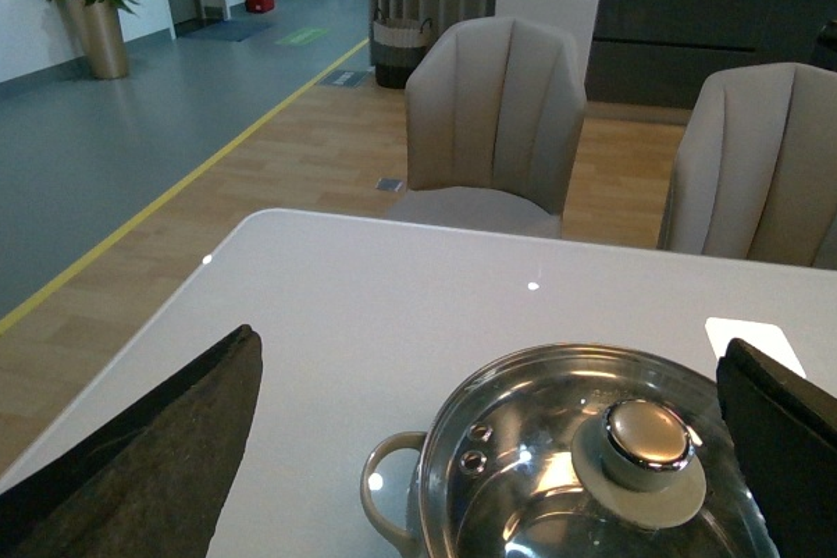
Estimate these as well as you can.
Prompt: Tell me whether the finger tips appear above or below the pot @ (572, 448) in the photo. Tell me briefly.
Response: The finger tips appear above the pot @ (572, 448) in the photo.

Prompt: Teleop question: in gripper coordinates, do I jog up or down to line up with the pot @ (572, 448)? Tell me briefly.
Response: It's down.

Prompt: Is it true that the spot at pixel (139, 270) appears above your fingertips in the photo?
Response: Yes.

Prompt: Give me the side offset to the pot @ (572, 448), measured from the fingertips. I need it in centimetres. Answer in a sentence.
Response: The lateral offset of the pot @ (572, 448) from the gripper fingertips is 6.6 cm right.

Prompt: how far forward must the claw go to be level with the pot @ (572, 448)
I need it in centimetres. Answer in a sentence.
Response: The remaining forward travel before the fingers are even with the pot @ (572, 448) is 12.9 cm.

